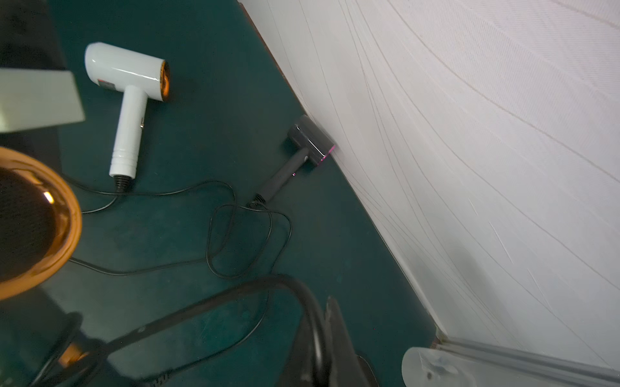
The estimated depth of the spot at pixel 546,82 from the camera is 305 mm.
From the lens, the spot at pixel 186,179 is about 452 mm away.
Comparing the spot at pixel 519,77 with the spot at pixel 548,302, the object at greater depth is the spot at pixel 548,302.
